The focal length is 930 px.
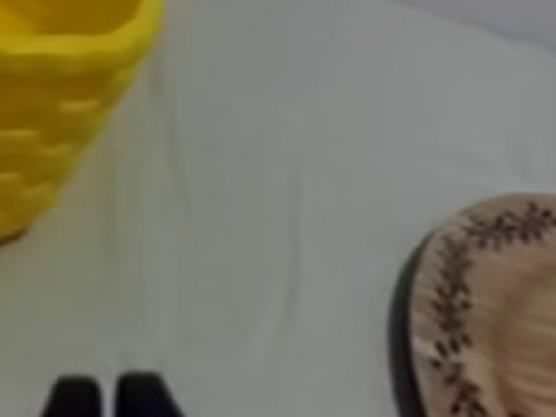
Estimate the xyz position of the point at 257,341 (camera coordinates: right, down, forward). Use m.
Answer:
(-0.008, 0.056, 0.392)

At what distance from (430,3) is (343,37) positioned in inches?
4.82

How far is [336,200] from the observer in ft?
1.621

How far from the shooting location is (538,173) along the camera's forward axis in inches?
23.73

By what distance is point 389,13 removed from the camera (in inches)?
27.74

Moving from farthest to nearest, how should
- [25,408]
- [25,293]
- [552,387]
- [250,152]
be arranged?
[250,152] > [552,387] > [25,293] > [25,408]

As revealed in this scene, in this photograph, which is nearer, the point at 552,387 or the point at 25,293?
the point at 25,293

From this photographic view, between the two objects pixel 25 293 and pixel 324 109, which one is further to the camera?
pixel 324 109

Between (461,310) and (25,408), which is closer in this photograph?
(25,408)

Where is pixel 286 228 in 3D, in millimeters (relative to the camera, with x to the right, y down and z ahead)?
(4, 10, 459)

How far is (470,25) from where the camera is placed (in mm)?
746

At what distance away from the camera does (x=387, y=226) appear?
0.492 metres

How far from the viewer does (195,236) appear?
43.0 cm

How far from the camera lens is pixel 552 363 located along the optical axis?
0.455 metres

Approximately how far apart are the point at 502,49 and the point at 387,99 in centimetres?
18.4

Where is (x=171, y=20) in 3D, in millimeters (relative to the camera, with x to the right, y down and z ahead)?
(-66, -120, 580)

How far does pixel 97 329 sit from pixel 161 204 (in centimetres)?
9.0

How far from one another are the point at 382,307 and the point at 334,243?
4.4cm

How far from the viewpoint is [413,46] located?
676 mm

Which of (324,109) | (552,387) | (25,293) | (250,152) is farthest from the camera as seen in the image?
(324,109)

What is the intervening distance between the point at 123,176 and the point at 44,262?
0.256 feet

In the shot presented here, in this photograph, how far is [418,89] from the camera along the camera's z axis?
0.625m

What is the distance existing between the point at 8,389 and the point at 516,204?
0.324 metres
